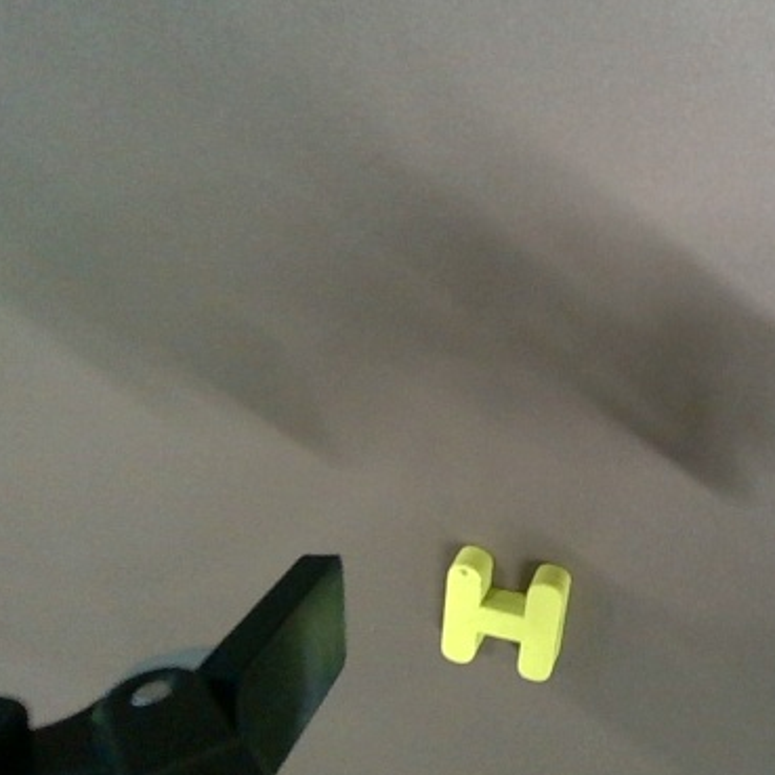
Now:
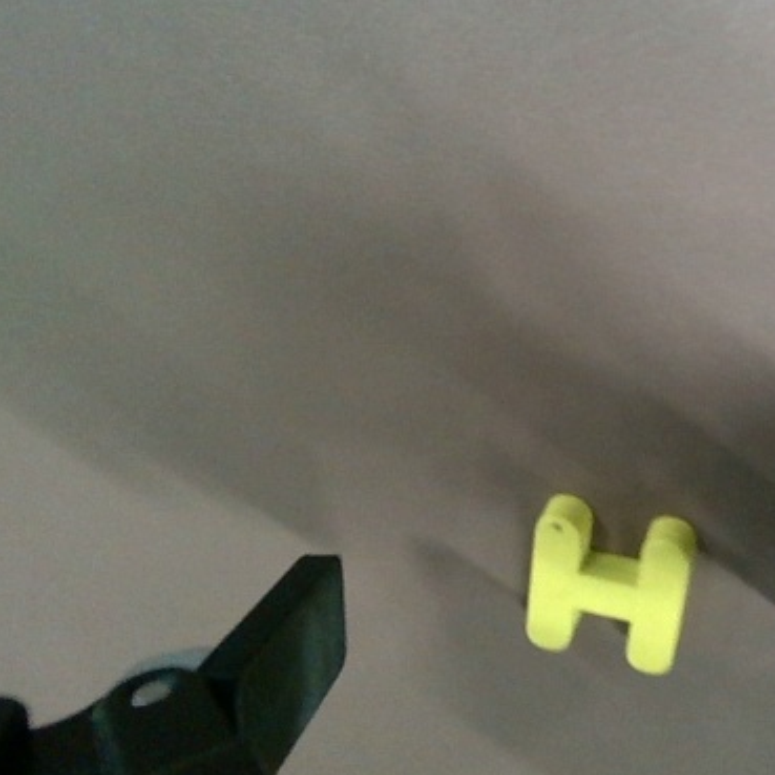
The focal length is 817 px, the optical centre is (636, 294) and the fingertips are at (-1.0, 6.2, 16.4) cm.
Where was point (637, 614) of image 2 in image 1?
[525, 636]
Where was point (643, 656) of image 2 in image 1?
[530, 667]
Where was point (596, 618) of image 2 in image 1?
[494, 639]
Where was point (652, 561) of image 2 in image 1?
[536, 596]
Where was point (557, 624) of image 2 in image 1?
[465, 644]
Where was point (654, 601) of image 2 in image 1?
[538, 626]
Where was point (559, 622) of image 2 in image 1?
[466, 642]
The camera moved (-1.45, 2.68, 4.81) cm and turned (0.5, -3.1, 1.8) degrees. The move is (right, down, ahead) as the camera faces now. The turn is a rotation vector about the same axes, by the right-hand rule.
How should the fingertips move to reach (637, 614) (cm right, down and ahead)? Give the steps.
In image 1: (525, 636)
Lens distortion: small
Without the rotation = (525, 636) rotated by (-0.5, 3.1, -1.8) degrees = (580, 645)
Shift in x = 580 - 637 = -57 px
Pixels from centre = 580 - 636 = -56 px
Depth = (focal length · move right - pixels from centre · move ahead) / shift = (817 · (-1.45) - (-56) · 4.81) / (-57) = (-1184.65 - (-269.36)) / (-57) = -915.29 / (-57) = 16.1 cm
Right of the camera = (x - centre x) · depth / focal length = (637 - 636) · 16.1 / 817 = 0.0 cm
Down from the camera = (y - centre y) · depth / focal length = (614 - 294) · 16.1 / 817 = 6.3 cm
Offset = (right, down, depth) - fingertips = (0.0, 6.3, 16.1) - (-1.0, 6.2, 16.4) = (1.0, 0.1, -0.3) cm
Between the fingers? yes
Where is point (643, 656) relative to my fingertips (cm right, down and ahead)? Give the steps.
In image 1: (530, 667)
Lens distortion: small
Without the rotation = (530, 667) rotated by (-0.5, 3.1, -1.8) degrees = (586, 676)
Shift in x = 586 - 643 = -57 px
Pixels from centre = 586 - 636 = -50 px
Depth = (focal length · move right - pixels from centre · move ahead) / shift = (817 · (-1.45) - (-50) · 4.81) / (-57) = (-1184.65 - (-240.5)) / (-57) = -944.15 / (-57) = 16.6 cm
Right of the camera = (x - centre x) · depth / focal length = (643 - 636) · 16.6 / 817 = 0.1 cm
Down from the camera = (y - centre y) · depth / focal length = (656 - 294) · 16.6 / 817 = 7.4 cm
Offset = (right, down, depth) - fingertips = (0.1, 7.4, 16.6) - (-1.0, 6.2, 16.4) = (1.1, 1.2, 0.2) cm
Between the fingers? maybe
